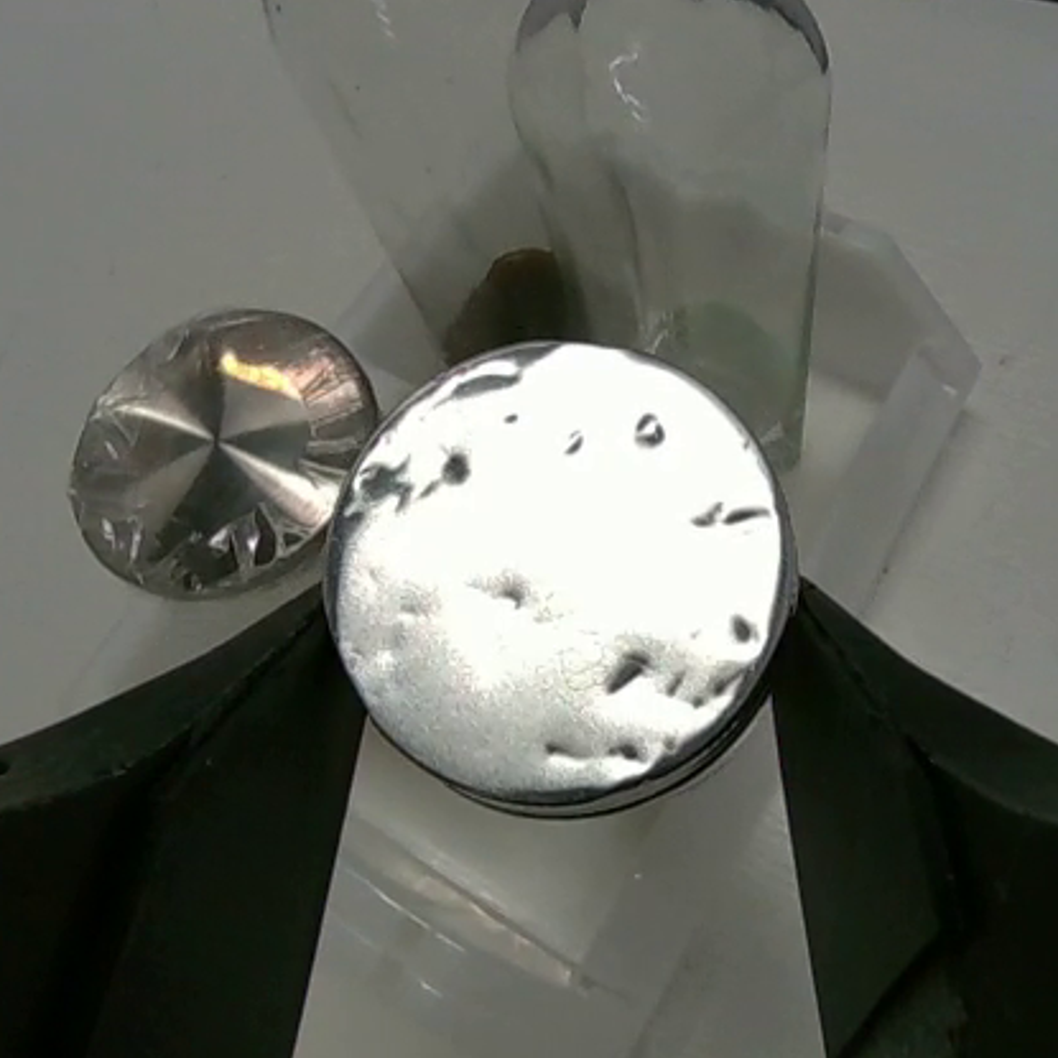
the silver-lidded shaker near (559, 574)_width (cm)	5.5
